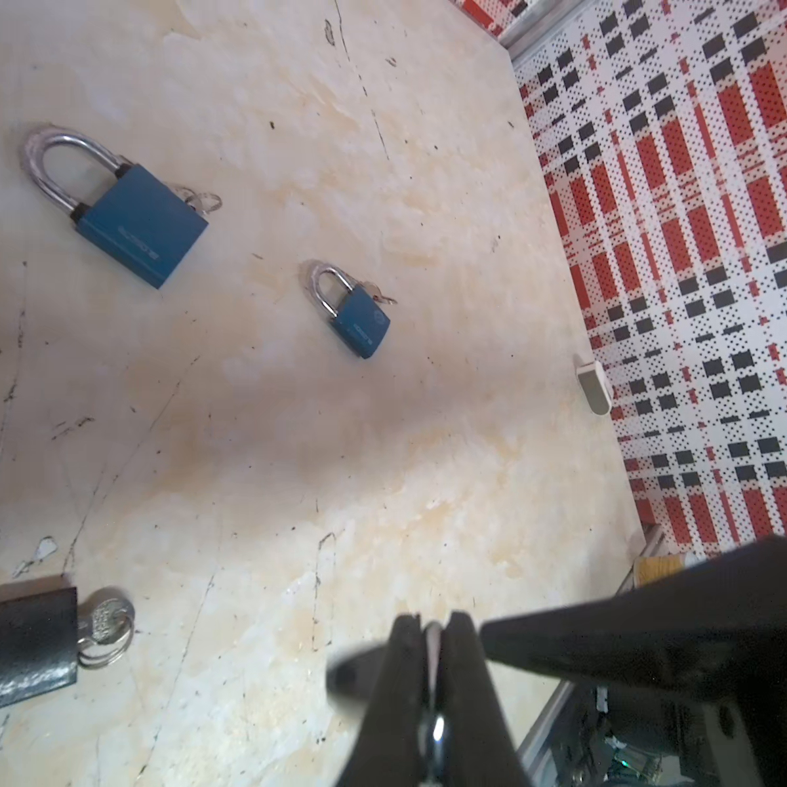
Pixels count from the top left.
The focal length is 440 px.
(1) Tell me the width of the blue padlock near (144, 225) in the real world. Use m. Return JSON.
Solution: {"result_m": 0.042}
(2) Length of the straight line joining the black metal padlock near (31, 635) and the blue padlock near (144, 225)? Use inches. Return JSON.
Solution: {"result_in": 6.4}
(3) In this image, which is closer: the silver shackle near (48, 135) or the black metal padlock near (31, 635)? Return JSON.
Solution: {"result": "black metal padlock"}
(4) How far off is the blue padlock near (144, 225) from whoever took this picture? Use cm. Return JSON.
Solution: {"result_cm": 20.9}
